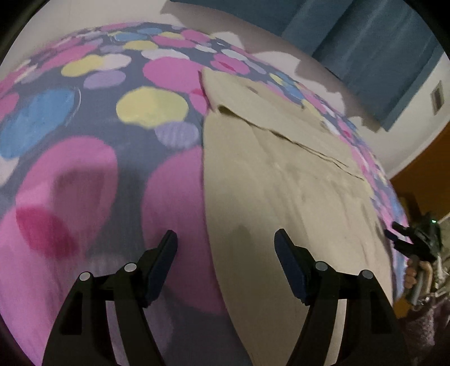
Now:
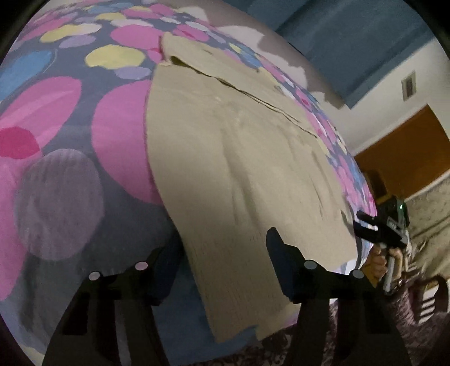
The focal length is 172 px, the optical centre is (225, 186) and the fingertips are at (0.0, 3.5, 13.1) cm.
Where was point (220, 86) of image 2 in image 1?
[275, 142]
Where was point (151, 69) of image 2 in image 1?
[199, 128]
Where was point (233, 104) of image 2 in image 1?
[291, 169]
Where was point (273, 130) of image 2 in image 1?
[328, 192]
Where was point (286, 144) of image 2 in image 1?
[341, 206]
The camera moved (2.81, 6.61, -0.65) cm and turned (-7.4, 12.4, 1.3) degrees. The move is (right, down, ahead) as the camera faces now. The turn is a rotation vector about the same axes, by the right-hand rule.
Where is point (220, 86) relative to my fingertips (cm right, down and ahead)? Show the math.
Same point in image 1: (275, 142)
Lens distortion: too large to triangulate
Depth by eye: about 25.0 cm
Right of the camera: about -0.8 cm
Down from the camera: about -16.4 cm
Offset = (right, down, depth) - fingertips = (-0.8, -16.4, 25.0) - (0.0, 3.5, 13.1) = (-0.8, -19.9, 11.9) cm
If I closed now, would that point be between the fingertips? no
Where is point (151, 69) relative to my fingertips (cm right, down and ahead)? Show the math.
Same point in image 1: (199, 128)
Lens distortion: too large to triangulate
Depth by eye: about 17.3 cm
Right of the camera: about -9.8 cm
Down from the camera: about -15.4 cm
Offset = (right, down, depth) - fingertips = (-9.8, -15.4, 17.3) - (0.0, 3.5, 13.1) = (-9.8, -18.9, 4.2) cm
If I closed now, would that point be between the fingertips? no
